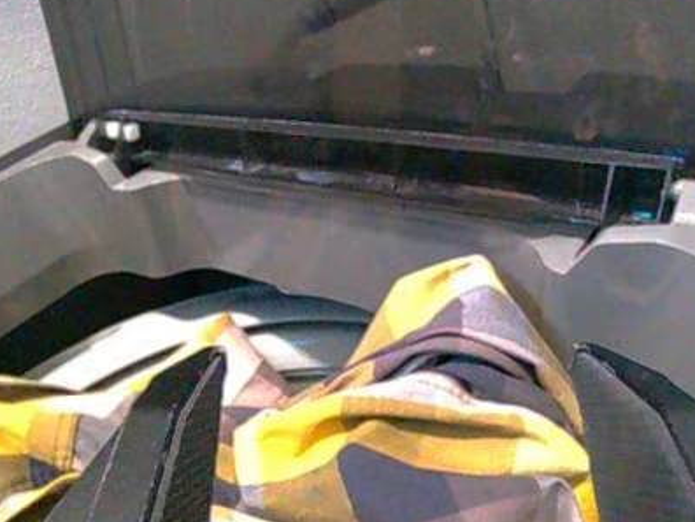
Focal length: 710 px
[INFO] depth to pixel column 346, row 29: 35.0 centimeters
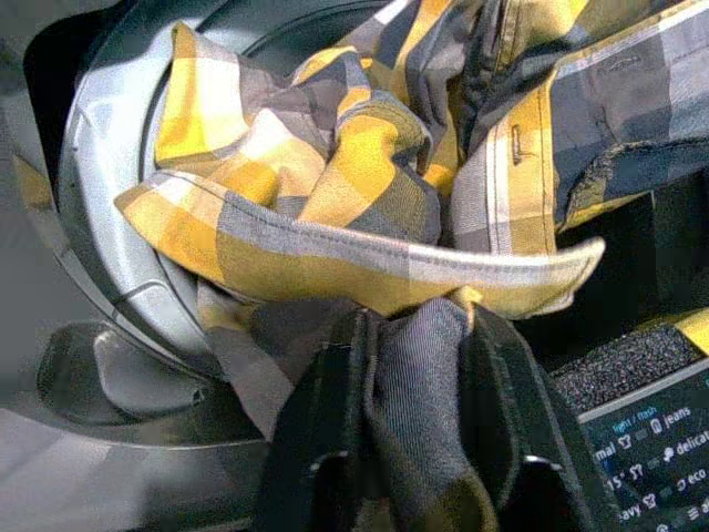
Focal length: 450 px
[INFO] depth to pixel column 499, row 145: 15.5 centimeters
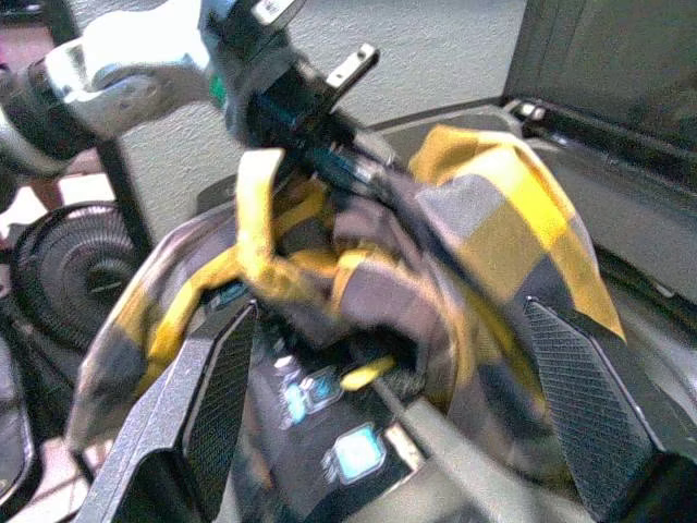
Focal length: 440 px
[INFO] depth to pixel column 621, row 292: 43.3 centimeters
